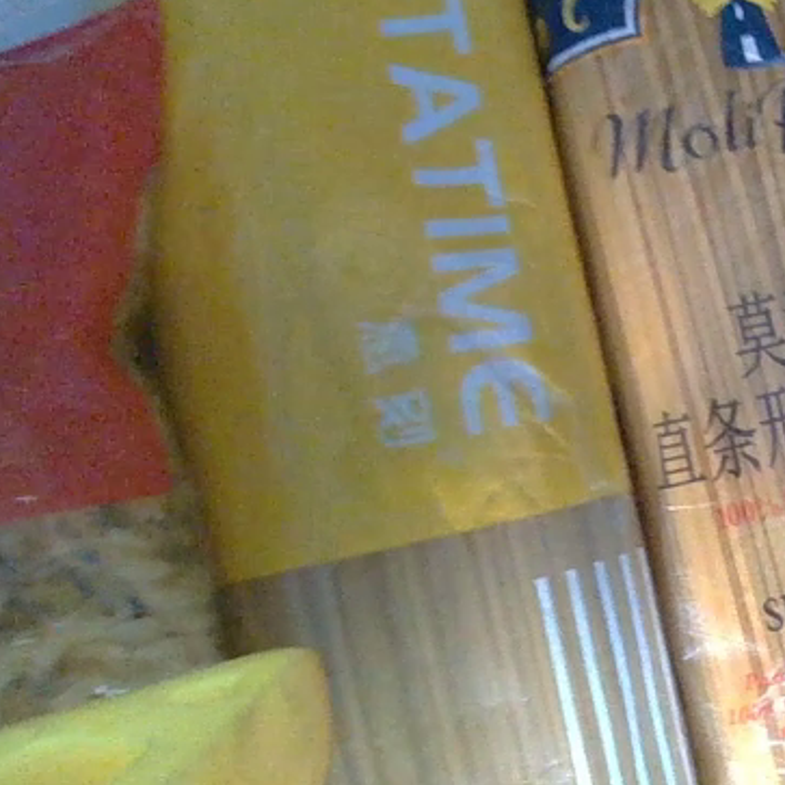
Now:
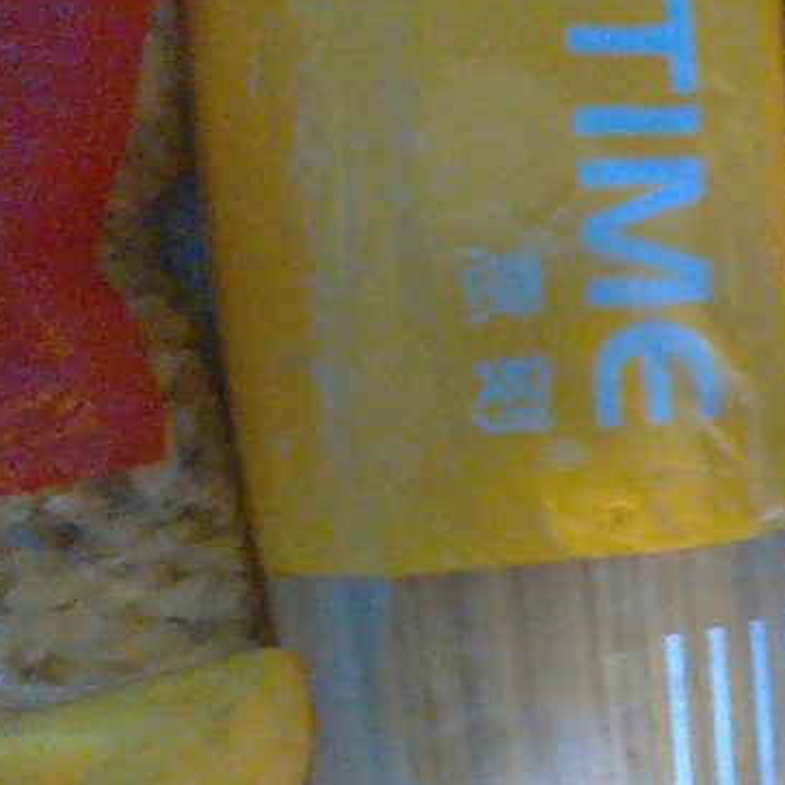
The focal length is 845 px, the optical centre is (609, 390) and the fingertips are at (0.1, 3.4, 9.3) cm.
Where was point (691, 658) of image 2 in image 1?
[555, 595]
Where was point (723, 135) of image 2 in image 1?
[526, 231]
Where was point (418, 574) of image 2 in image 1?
[350, 558]
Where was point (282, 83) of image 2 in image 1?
[221, 226]
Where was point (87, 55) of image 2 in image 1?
[98, 212]
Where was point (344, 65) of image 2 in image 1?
[263, 210]
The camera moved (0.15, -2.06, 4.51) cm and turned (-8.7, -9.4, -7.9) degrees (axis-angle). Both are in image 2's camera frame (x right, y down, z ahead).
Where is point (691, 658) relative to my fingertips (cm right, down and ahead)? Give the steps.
Match in image 1: (555, 595)
Lens distortion: small
With the camera's turn undone = (555, 595) rotated by (8.7, 9.4, 7.9) degrees = (675, 464)
Disparity in y = 464 - 658 = -194 px
Pixels from centre = 464 - 390 = 74 px
Depth = (focal length * move down - pixels from centre * move ahead) / disparity = (845 * (-2.06) - 74 * 4.51) / (-194) = (-1740.7 - 333.74) / (-194) = -2074.44 / (-194) = 10.7 cm
Right of the camera = (x - centre x) * depth / focal length = (691 - 609) * 10.7 / 845 = 1.0 cm
Down from the camera = (y - centre y) * depth / focal length = (658 - 390) * 10.7 / 845 = 3.4 cm
Offset = (right, down, depth) - fingertips = (1.0, 3.4, 10.7) - (0.1, 3.4, 9.3) = (0.9, 0.0, 1.4) cm
Is that point where the fingertips would close? maybe
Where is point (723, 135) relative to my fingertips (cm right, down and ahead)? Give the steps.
Match in image 1: (526, 231)
Lens distortion: small
With the camera's turn undone = (526, 231) rotated by (8.7, 9.4, 7.9) degrees = (697, 93)
Disparity in y = 93 - 135 = -42 px
Pixels from centre = 93 - 390 = -297 px
Depth = (focal length * move down - pixels from centre * move ahead) / disparity = (845 * (-2.06) - (-297) * 4.51) / (-42) = (-1740.7 - (-1339.47)) / (-42) = -401.23 / (-42) = 9.6 cm
Right of the camera = (x - centre x) * depth / focal length = (723 - 609) * 9.6 / 845 = 1.3 cm
Down from the camera = (y - centre y) * depth / focal length = (135 - 390) * 9.6 / 845 = -2.9 cm
Offset = (right, down, depth) - fingertips = (1.3, -2.9, 9.6) - (0.1, 3.4, 9.3) = (1.2, -6.3, 0.3) cm
Is that point where the fingertips would close? no
